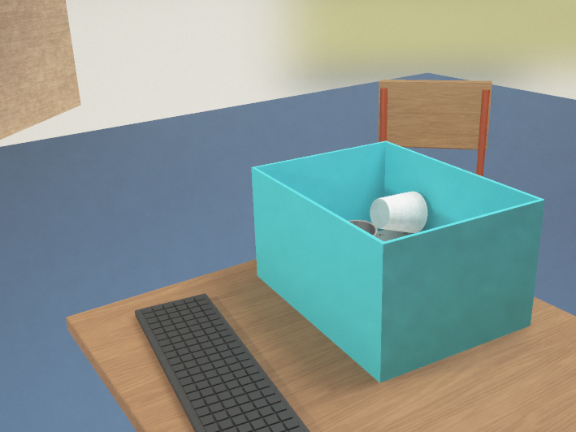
Determine whether the cup at x=400, y=212 is located at a distance greater than 2000mm from the camera. True or false? -> False
What is the Euclidean distance between the cup at x=400, y=212 and the keyboard at x=221, y=382 (mm)? Digits only. -> 468
Compute the depth of the point at x=501, y=306 in camera coordinates. [mm] Digits only. -> 1058
Depth reading at the point at x=162, y=369 (mm)? Digits only. -> 1027
What distance is the keyboard at x=221, y=382 from the camera at (mm)? Digits only. -> 965
How far is the point at x=84, y=327 from me, looking through this camera (mm)? Digits only. -> 1148
What distance separates the point at x=192, y=350 from the camera (mm)? Digits only. -> 1043
whether the point at x=256, y=273 is farther from the viewer than the point at x=403, y=398
True or false? -> True
